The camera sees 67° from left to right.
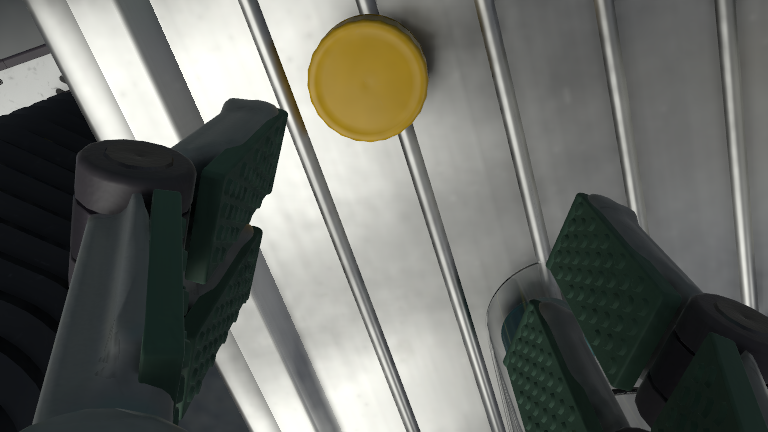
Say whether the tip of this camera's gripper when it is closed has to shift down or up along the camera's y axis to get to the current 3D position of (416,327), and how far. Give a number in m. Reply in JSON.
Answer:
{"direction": "down", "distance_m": 0.043}

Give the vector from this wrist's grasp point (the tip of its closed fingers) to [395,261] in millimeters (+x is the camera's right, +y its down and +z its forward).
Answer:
(1, 9, 149)

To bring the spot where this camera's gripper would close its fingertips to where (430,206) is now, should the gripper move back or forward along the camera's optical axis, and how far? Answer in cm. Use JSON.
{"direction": "forward", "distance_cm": 13.5}

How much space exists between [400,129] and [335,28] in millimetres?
45

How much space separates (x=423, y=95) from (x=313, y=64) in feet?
0.142

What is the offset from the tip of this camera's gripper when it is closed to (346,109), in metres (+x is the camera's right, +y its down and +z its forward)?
(-0.019, -0.054, 0.097)

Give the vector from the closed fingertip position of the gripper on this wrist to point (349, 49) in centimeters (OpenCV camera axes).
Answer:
(-1.8, -7.5, 8.8)

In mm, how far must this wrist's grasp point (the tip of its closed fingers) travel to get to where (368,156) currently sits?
135

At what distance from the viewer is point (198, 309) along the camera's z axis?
10.6cm

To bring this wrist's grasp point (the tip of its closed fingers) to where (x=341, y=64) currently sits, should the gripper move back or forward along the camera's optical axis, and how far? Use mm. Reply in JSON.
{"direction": "forward", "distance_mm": 90}

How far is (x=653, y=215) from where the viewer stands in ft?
0.870

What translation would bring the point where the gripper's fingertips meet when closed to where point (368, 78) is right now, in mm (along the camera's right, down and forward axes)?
(-11, -65, 92)

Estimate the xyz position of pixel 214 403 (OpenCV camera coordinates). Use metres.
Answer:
(-0.427, 0.472, 1.459)

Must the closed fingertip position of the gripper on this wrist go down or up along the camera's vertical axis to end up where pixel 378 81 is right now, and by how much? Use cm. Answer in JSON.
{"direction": "up", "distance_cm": 6.4}

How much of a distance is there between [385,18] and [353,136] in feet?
0.155

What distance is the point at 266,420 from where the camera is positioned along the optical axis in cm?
30.9

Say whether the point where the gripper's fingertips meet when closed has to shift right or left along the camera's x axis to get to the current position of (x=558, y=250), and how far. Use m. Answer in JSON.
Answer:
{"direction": "right", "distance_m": 0.036}

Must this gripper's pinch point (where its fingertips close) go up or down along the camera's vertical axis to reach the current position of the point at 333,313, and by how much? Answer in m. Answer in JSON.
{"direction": "down", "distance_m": 0.036}

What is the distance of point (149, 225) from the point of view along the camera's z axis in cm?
7.0

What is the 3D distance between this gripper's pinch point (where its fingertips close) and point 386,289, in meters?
0.157
